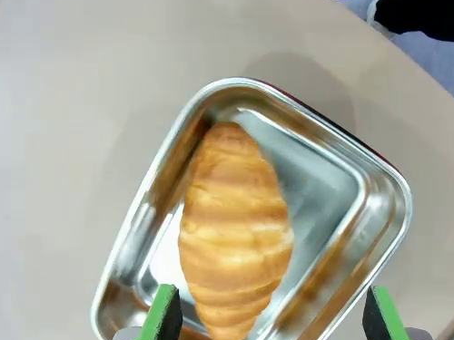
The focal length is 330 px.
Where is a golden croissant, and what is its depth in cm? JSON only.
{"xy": [233, 229], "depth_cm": 17.1}
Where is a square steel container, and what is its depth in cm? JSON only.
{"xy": [381, 212], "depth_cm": 18.3}
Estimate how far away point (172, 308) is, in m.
0.121
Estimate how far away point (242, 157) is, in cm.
17.6
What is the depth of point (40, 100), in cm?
19.1
